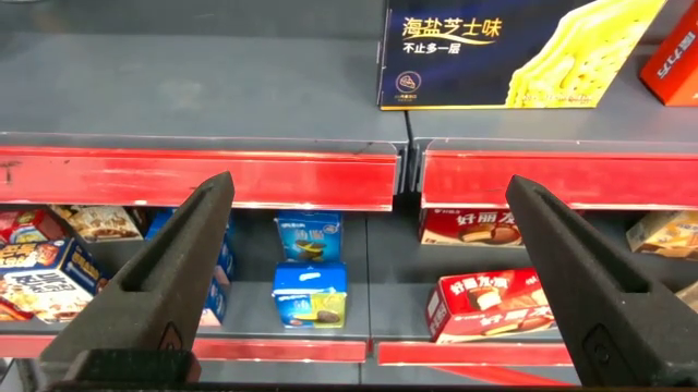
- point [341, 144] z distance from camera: 249 millimetres
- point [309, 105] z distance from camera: 273 millimetres
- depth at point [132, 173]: 250 millimetres
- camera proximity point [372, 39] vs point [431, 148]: point [431, 148]
